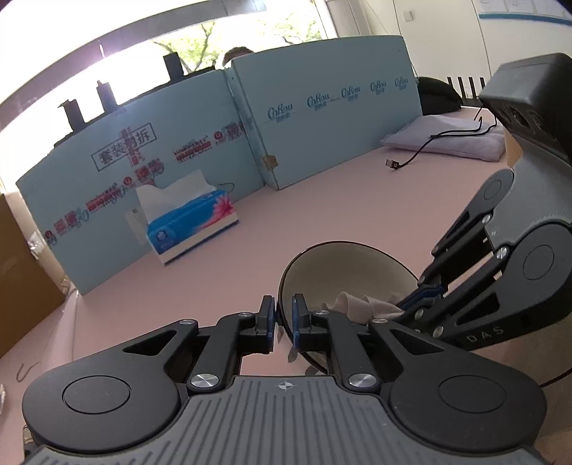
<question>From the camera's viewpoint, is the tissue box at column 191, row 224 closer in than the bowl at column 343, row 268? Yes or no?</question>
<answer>No</answer>
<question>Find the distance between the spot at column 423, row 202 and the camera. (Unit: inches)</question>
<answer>That's 13.8 inches.</answer>
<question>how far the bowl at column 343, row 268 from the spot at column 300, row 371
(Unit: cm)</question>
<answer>Somewhere around 9.1 centimeters.</answer>
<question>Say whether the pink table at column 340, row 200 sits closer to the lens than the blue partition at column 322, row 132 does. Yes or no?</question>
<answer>Yes</answer>
